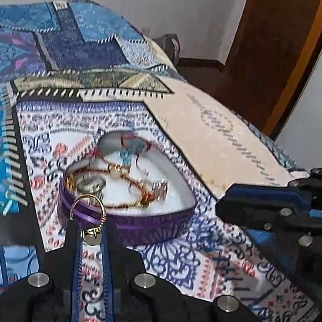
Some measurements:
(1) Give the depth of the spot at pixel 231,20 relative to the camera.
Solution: 203.8 centimeters
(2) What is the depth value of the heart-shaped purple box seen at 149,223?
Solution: 17.7 centimeters
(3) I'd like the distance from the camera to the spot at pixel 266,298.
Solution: 17.5 centimeters
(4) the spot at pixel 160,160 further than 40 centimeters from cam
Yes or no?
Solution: no
